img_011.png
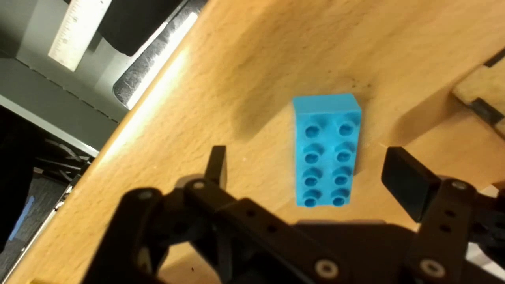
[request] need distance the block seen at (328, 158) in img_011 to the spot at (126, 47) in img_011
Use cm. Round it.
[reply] About 22cm.
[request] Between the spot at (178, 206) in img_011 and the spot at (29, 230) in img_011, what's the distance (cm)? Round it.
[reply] About 208cm.
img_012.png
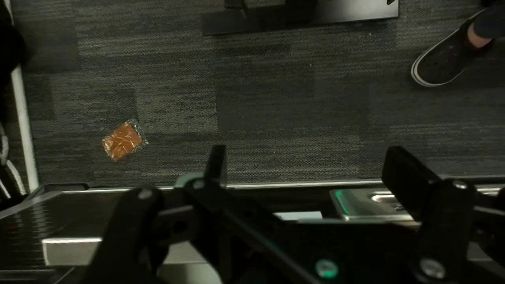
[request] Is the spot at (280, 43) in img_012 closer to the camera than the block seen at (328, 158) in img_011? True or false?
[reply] False.
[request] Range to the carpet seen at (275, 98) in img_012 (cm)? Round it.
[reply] About 106cm.
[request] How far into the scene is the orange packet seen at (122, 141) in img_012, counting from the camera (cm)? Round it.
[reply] About 116cm.
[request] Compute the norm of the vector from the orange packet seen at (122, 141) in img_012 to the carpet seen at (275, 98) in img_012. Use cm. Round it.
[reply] About 63cm.
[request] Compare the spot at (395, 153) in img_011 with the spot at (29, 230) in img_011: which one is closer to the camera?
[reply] The spot at (395, 153) in img_011.
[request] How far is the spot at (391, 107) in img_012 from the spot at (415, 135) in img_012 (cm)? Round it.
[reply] About 14cm.
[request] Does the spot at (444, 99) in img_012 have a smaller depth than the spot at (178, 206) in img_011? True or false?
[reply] False.
